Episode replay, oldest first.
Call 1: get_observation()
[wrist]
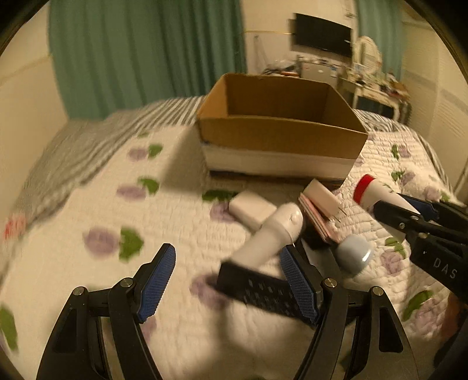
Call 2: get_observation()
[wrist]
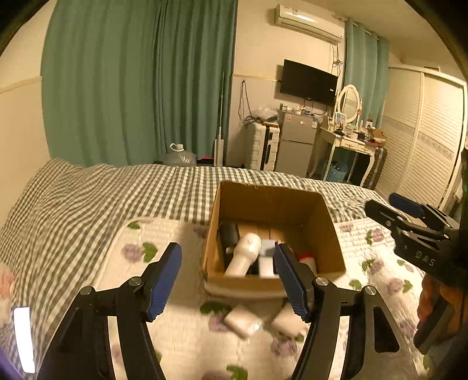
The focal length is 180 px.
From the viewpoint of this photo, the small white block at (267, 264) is 0.30 metres away.
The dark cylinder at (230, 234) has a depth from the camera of 0.37 metres.
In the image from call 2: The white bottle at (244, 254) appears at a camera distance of 0.30 metres.
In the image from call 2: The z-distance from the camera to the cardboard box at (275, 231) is 0.40 metres.
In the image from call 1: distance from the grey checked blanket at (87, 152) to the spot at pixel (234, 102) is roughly 0.32 metres
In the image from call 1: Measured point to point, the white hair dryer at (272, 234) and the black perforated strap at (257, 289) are 0.06 metres apart.
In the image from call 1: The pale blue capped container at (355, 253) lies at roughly 0.16 metres from the camera.
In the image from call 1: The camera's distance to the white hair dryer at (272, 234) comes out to 0.19 metres.
